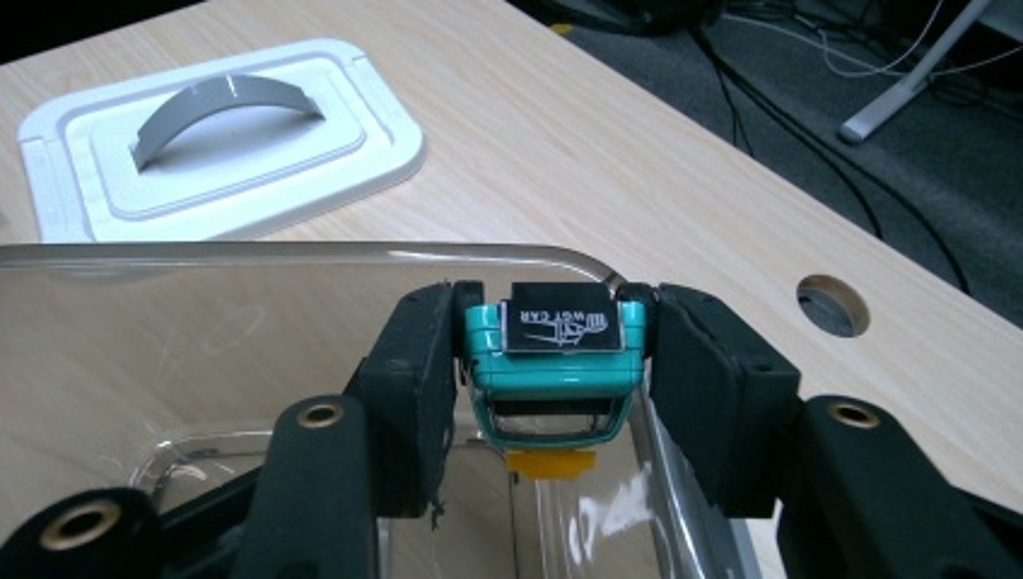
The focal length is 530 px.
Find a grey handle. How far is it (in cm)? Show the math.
Location: (232, 90)
Edges: (138, 135), (298, 88)
Span in the image = √((298 - 138)² + (135 - 88)²) = 167 px
True span ≈ 10.4 cm
Distance from the camera = focal length · true span / span in the image = 530 · 10.4 / 167 = 33.0 cm
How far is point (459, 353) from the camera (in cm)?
10.1
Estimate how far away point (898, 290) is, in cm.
36.5
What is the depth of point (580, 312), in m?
0.094
